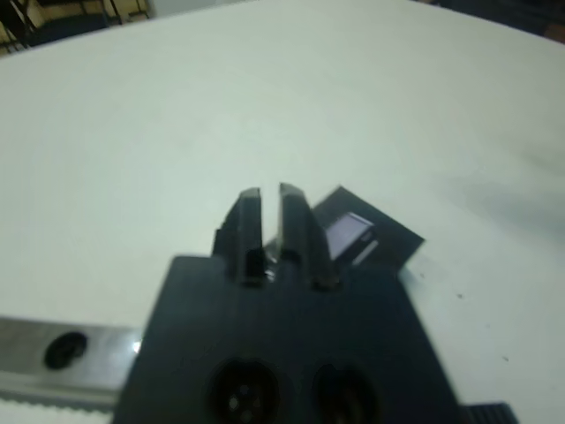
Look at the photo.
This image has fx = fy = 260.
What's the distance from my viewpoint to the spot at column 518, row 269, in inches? 6.1
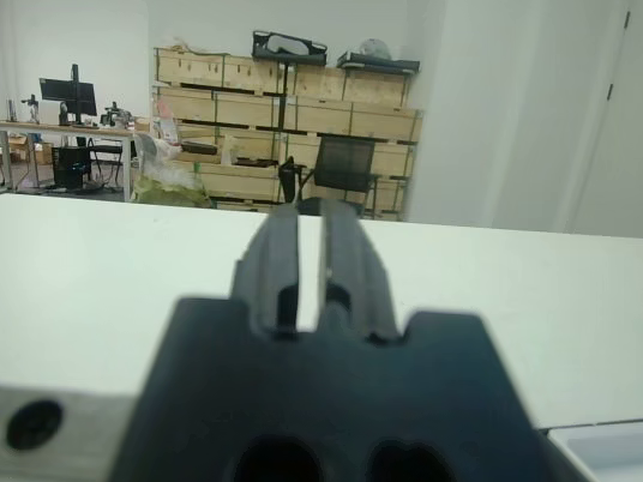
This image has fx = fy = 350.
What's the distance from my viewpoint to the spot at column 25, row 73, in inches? 152.3
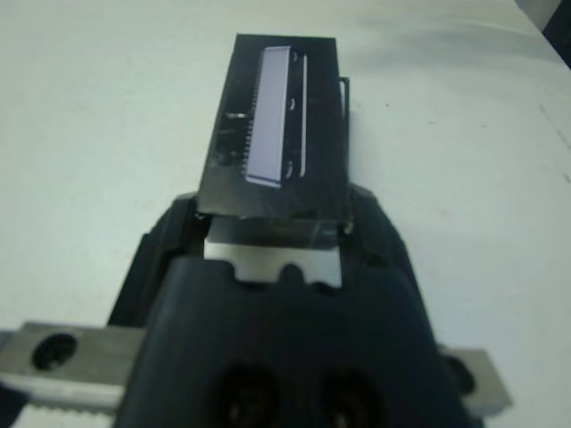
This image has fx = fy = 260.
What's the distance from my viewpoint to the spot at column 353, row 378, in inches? 1.7
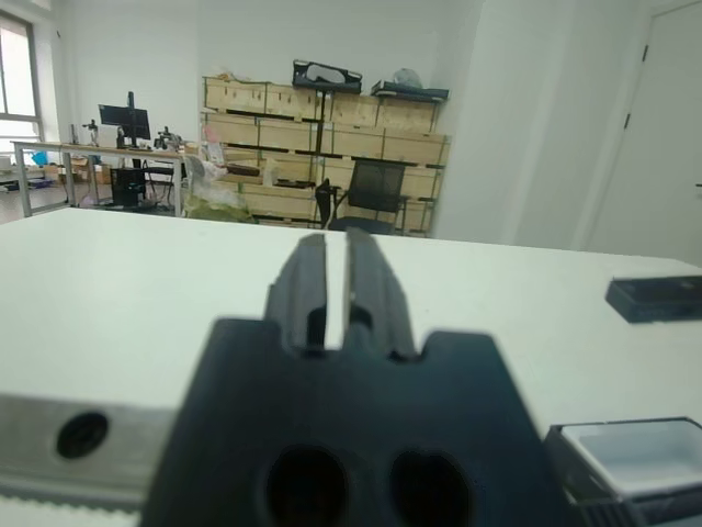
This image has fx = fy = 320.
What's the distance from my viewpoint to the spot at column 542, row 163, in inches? 90.5
